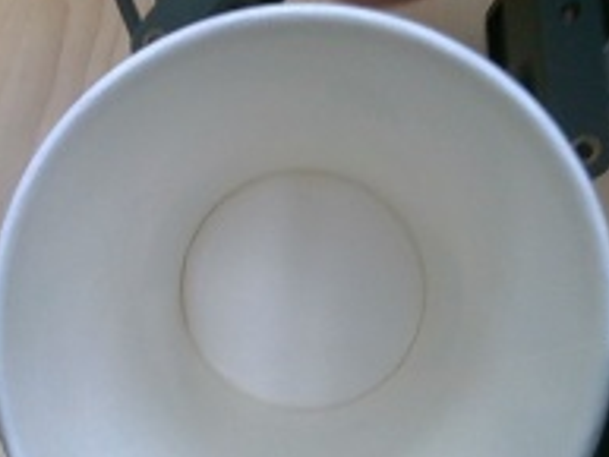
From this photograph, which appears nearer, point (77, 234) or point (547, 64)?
point (77, 234)

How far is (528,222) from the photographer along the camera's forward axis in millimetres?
88

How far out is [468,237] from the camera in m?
0.10

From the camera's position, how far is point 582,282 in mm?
83

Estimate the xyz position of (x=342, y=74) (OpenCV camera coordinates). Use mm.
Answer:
(4, -18, 86)

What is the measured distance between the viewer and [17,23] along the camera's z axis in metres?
0.28

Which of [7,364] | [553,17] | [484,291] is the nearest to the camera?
[7,364]

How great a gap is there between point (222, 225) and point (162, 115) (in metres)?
0.03

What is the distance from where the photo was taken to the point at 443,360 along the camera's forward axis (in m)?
0.10

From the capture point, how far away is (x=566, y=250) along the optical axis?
84mm

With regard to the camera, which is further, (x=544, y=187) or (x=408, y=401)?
(x=408, y=401)

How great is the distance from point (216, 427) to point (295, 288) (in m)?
0.03

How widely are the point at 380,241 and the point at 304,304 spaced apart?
0.02m

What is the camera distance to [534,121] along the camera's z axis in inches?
3.09

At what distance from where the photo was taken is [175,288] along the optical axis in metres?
0.11

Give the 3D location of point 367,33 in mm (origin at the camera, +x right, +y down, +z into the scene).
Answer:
(6, -21, 78)

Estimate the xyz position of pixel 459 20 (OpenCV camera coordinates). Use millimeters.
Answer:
(68, -93, 334)

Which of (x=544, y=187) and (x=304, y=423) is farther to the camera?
(x=304, y=423)

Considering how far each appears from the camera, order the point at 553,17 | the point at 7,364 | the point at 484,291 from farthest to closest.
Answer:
1. the point at 553,17
2. the point at 484,291
3. the point at 7,364

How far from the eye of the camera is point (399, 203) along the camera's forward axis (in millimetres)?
109

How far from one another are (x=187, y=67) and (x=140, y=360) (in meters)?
0.04

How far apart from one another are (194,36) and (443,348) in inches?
2.32

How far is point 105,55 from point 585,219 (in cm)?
24.0
